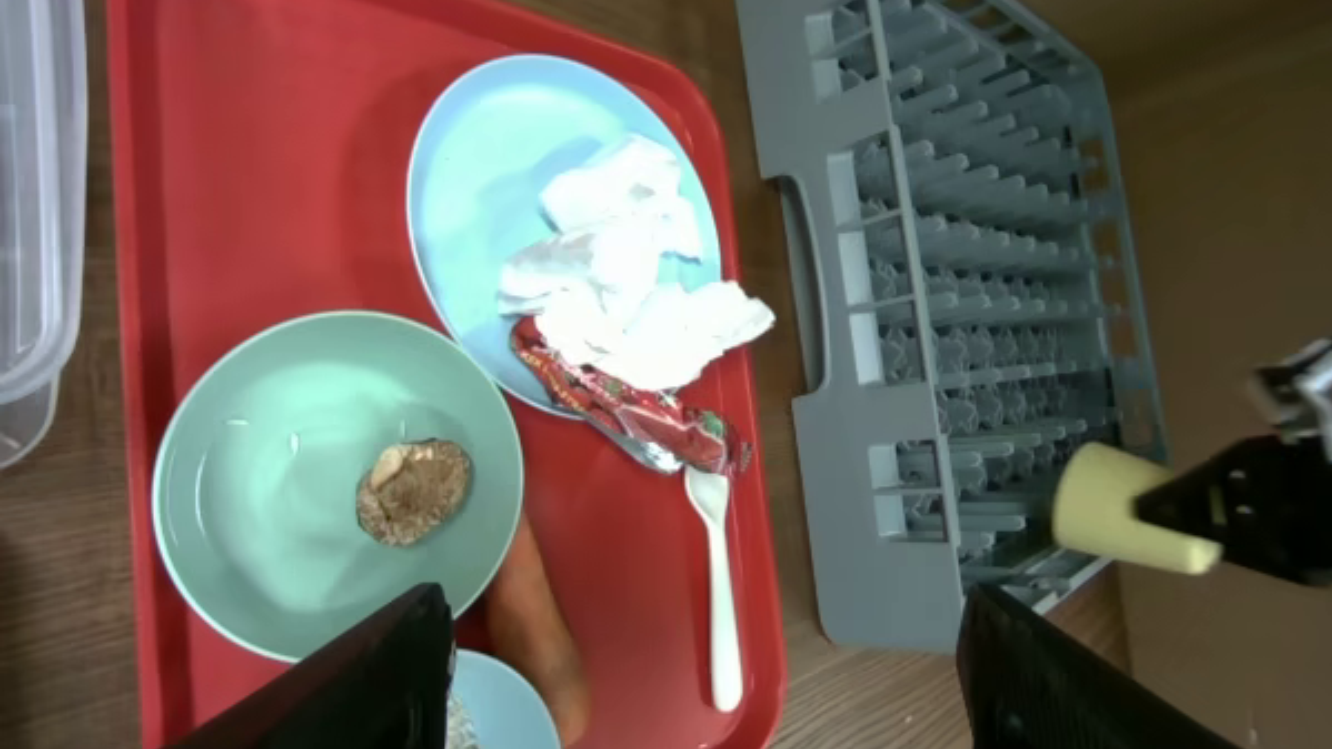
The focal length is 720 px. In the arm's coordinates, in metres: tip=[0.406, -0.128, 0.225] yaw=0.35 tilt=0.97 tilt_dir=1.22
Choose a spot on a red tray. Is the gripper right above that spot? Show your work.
Red tray: pixel (283, 61)
Going straight down, the gripper lands at: (274, 558)
Offset right in the picture ≈ -0.022 m
Offset up in the picture ≈ 0.196 m
Picture right, in the arm's axes = (cos(yaw), sin(yaw)) = (cos(0.35), sin(0.35)) = (0.939, 0.343)
Picture up, in the arm's axes = (-sin(yaw), cos(yaw)) = (-0.343, 0.939)
Move = offset right × picture right + offset up × picture up = -0.022 × (0.939, 0.343) + 0.196 × (-0.343, 0.939) = (-0.088, 0.176) m
Target = tip + move = (0.406, -0.128) + (-0.088, 0.176) = (0.318, 0.048) m
Distance to move = √((-0.088)² + 0.176²) = 0.197 m
Lined up (within 0.02 m)? 0.197 ≥ 0.02, so no
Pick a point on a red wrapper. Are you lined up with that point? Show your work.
Red wrapper: pixel (639, 414)
Going straight down, the gripper lands at: (274, 558)
Offset right in the picture ≈ 0.147 m
Offset up in the picture ≈ 0.068 m
Picture right, in the arm's axes = (cos(yaw), sin(yaw)) = (cos(0.35), sin(0.35)) = (0.939, 0.343)
Picture up, in the arm's axes = (-sin(yaw), cos(yaw)) = (-0.343, 0.939)
Move = offset right × picture right + offset up × picture up = 0.147 × (0.939, 0.343) + 0.068 × (-0.343, 0.939) = (0.115, 0.114) m
Target = tip + move = (0.406, -0.128) + (0.115, 0.114) = (0.521, -0.014) m
Distance to move = √(0.115² + 0.114²) = 0.162 m
Lined up (within 0.02 m)? 0.162 ≥ 0.02, so no
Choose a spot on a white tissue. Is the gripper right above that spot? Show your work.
White tissue: pixel (625, 325)
Going straight down, the gripper lands at: (274, 558)
Offset right in the picture ≈ 0.133 m
Offset up in the picture ≈ 0.109 m
Picture right, in the arm's axes = (cos(yaw), sin(yaw)) = (cos(0.35), sin(0.35)) = (0.939, 0.343)
Picture up, in the arm's axes = (-sin(yaw), cos(yaw)) = (-0.343, 0.939)
Move = offset right × picture right + offset up × picture up = 0.133 × (0.939, 0.343) + 0.109 × (-0.343, 0.939) = (0.087, 0.148) m
Target = tip + move = (0.406, -0.128) + (0.087, 0.148) = (0.493, 0.020) m
Distance to move = √(0.087² + 0.148²) = 0.172 m
Lined up (within 0.02 m)? 0.172 ≥ 0.02, so no
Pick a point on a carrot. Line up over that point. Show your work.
Carrot: pixel (530, 638)
Going straight down, the gripper lands at: (274, 558)
Offset right in the picture ≈ 0.092 m
Offset up in the picture ≈ -0.033 m
Picture right, in the arm's axes = (cos(yaw), sin(yaw)) = (cos(0.35), sin(0.35)) = (0.939, 0.343)
Picture up, in the arm's axes = (-sin(yaw), cos(yaw)) = (-0.343, 0.939)
Move = offset right × picture right + offset up × picture up = 0.092 × (0.939, 0.343) + (-0.033) × (-0.343, 0.939) = (0.098, 0.001) m
Target = tip + move = (0.406, -0.128) + (0.098, 0.001) = (0.504, -0.127) m
Distance to move = √(0.098² + 0.001²) = 0.098 m
Lined up to begin with (within 0.02 m)? 0.098 ≥ 0.02, so no
